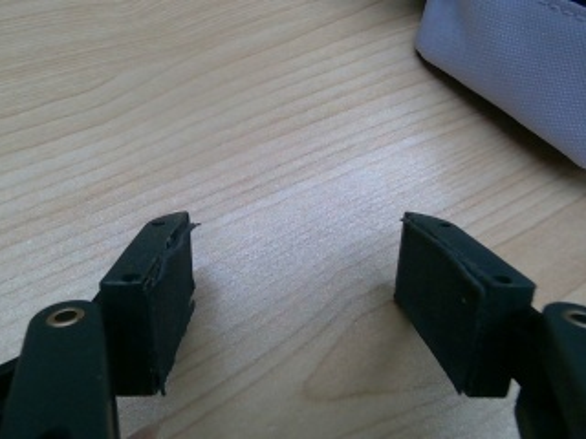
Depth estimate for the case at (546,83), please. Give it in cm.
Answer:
12.6cm.
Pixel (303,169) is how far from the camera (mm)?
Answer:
131mm.
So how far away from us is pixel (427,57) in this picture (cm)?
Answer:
15.7cm.
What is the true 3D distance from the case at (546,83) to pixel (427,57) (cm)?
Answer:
4.5cm.
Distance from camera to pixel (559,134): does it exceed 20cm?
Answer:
No.
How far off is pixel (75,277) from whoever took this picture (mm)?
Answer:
106mm.
